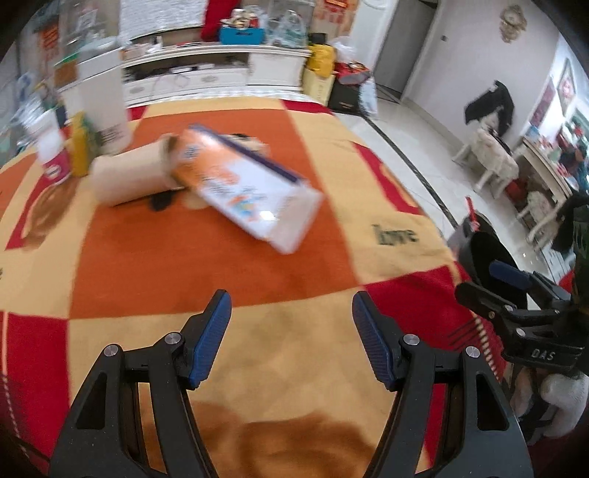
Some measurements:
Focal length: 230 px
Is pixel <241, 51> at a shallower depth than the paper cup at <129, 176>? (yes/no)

No.

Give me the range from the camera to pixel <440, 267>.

That's 8 inches.

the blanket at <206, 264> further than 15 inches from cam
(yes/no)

No.

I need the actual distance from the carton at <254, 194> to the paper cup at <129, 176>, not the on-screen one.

They're about 4 inches apart.

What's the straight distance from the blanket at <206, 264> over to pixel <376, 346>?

My estimate is 5 inches.

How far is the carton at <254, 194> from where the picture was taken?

Its depth is about 6 inches.

